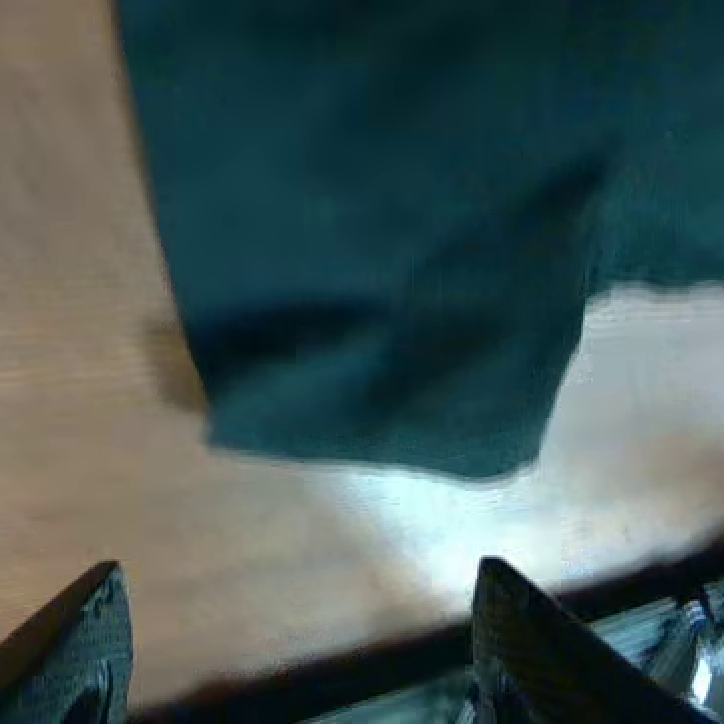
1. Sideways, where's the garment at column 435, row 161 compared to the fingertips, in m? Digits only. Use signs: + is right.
0.032
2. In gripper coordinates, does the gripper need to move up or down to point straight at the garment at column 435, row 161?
up
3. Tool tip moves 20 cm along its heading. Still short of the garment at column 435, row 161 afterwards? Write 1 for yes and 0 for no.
0
